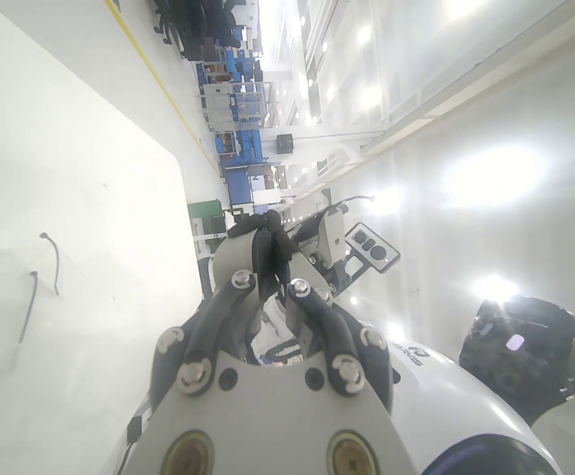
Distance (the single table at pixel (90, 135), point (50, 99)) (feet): 0.2
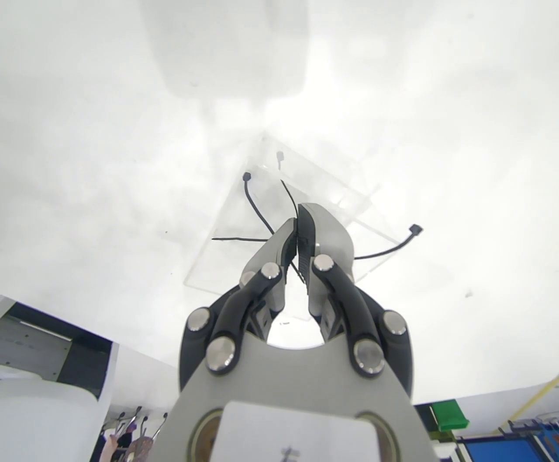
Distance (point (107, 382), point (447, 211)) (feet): 2.0
